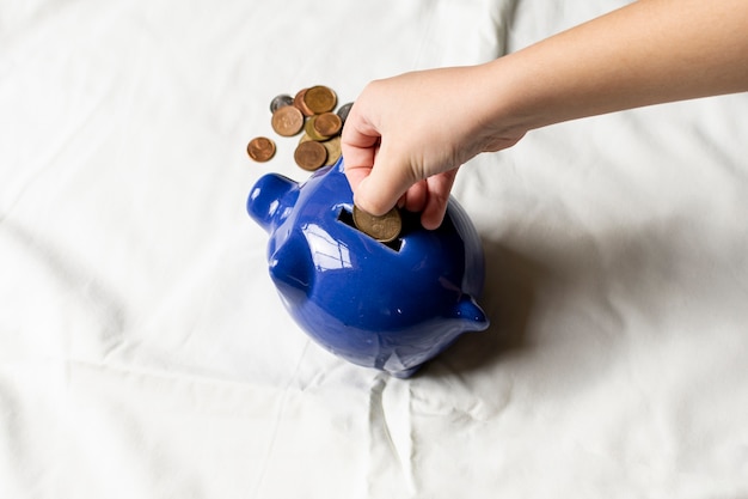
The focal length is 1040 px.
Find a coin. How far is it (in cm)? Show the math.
Position in the image: (379, 224)
Endpoints: (354, 219), (402, 229)
Size in the image = sqrt((402 - 354)^2 + (229 - 219)^2) = 49 px
Actual size ≈ 2.3 cm
Distance from the camera = focal length * actual size / size in the image = 1040 * 2.3 / 49 = 48.8 cm
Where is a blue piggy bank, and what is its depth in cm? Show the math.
Position in the image: (369, 274)
Endpoints: (247, 207), (482, 329)
Size in the image = sqrt((482 - 247)^2 + (329 - 207)^2) = 265 px
Actual size ≈ 12.8 cm
Distance from the camera = focal length * actual size / size in the image = 1040 * 12.8 / 265 = 50.2 cm
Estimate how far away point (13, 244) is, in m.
0.632
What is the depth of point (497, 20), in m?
0.678
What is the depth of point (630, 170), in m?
0.621
